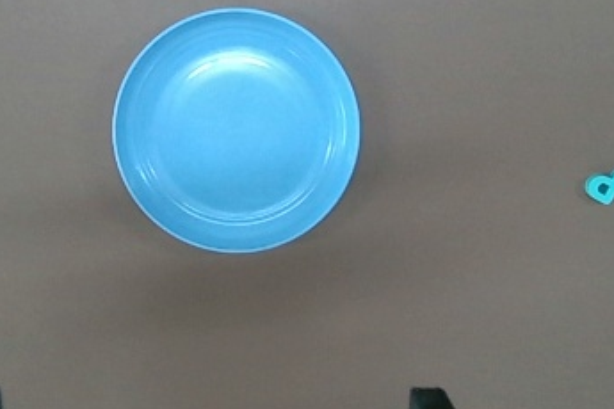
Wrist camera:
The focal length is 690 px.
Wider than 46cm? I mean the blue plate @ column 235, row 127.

no

